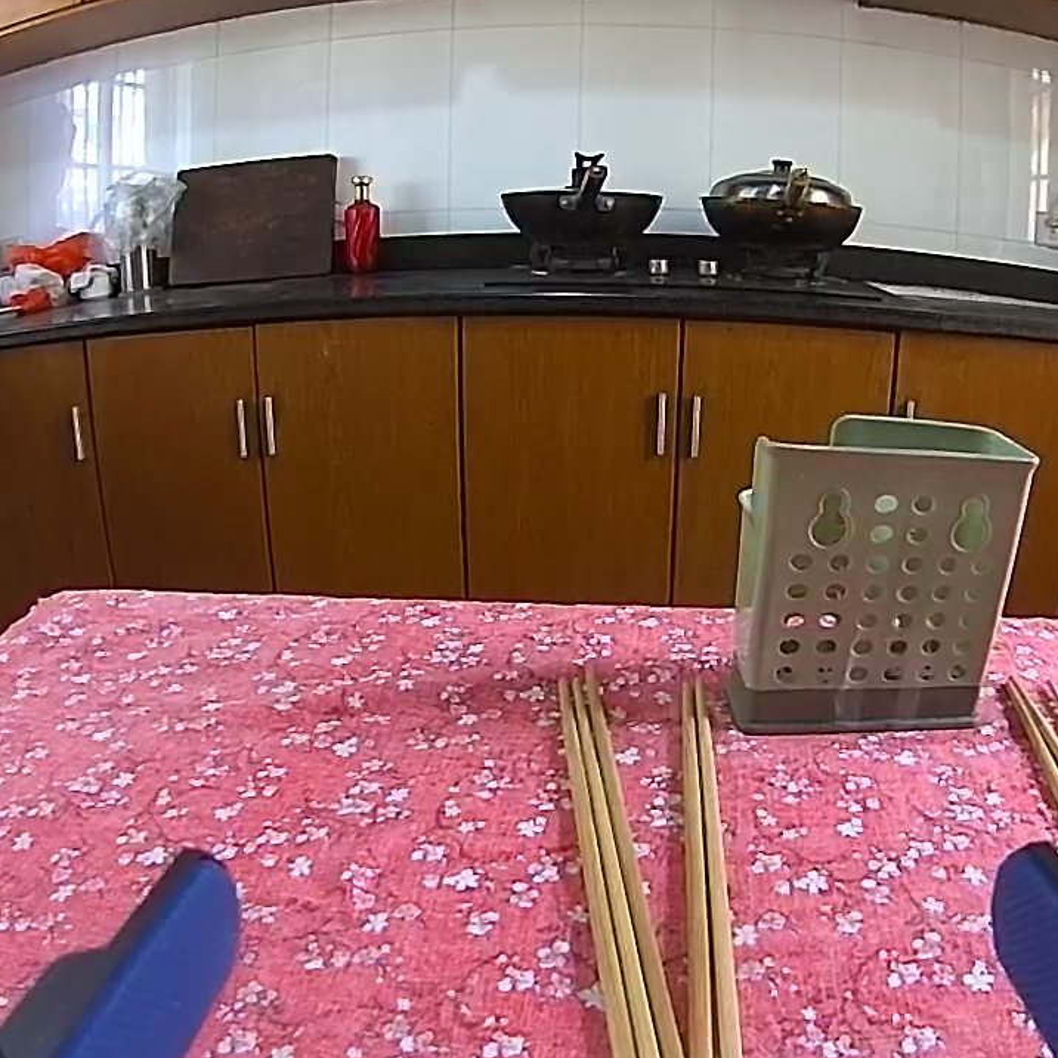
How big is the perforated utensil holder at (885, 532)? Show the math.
Actual span: about 15.9 cm
Edge pixels: (870, 729), (894, 418)
Apparent span = sqrt((894 - 870)^2 + (729 - 418)^2) = 312 px
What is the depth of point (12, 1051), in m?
0.064
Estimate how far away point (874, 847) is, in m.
0.355
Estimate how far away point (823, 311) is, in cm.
150.7
